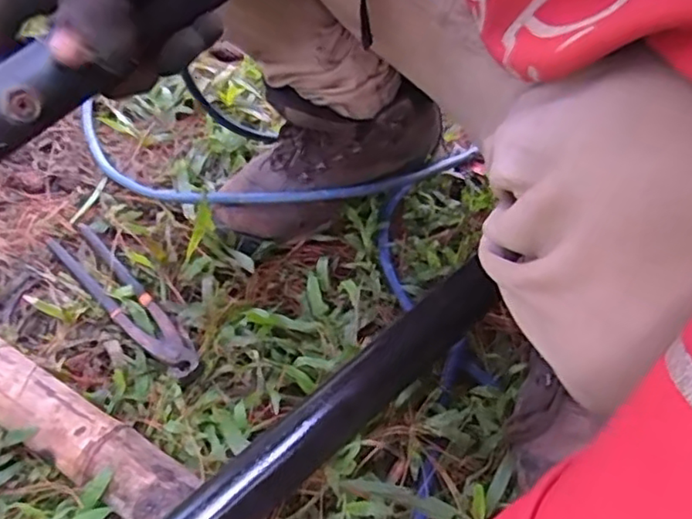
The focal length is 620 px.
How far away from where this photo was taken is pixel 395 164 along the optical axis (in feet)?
2.154

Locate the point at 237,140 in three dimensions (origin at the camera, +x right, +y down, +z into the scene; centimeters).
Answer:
(-12.6, -13.7, 72.4)

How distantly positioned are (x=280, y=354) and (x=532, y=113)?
0.371 m

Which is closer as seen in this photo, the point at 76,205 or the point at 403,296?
the point at 403,296

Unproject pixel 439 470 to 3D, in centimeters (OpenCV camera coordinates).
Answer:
(7.7, 17.3, 50.2)

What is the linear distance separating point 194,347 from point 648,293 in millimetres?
465

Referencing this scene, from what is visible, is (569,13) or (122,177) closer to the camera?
(569,13)

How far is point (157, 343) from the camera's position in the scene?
571 millimetres

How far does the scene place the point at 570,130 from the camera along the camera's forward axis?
0.667 ft

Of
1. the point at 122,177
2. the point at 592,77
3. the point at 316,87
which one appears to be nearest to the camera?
the point at 592,77

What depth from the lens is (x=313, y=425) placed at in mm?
437

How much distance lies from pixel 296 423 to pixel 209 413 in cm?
12.8

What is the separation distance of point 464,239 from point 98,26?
1.383 ft

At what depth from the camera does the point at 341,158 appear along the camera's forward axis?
1.996ft

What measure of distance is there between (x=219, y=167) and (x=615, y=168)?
57.9 centimetres

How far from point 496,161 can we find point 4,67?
0.239 meters

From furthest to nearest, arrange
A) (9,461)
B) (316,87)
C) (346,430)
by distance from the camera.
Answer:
(316,87) → (9,461) → (346,430)

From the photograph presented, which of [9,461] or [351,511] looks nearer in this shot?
[351,511]

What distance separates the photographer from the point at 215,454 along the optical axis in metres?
0.495

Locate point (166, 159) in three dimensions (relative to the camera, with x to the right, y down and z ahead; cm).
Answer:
(-20.5, -11.4, 71.6)

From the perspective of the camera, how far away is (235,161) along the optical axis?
2.347 feet

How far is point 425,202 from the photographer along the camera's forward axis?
66.4 centimetres

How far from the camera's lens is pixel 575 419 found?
1.565 feet
